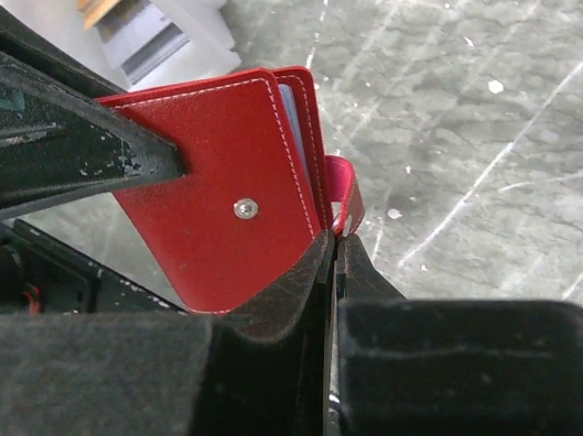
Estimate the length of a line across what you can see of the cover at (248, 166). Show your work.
Physical span ~ 7.9 cm
Edge pixels: (131, 220), (321, 134)
Span in the image = sqrt((321 - 131)**2 + (220 - 134)**2) = 209 px
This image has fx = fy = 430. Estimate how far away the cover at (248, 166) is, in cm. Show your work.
Distance from the camera = focal length * physical span / span in the image = 430 * 7.9 / 209 = 16.3 cm
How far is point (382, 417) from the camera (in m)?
0.029
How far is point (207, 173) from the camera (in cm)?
15.5
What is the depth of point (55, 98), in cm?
12.6
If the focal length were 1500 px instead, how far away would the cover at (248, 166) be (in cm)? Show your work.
Distance from the camera = focal length * physical span / span in the image = 1500 * 7.9 / 209 = 56.7 cm
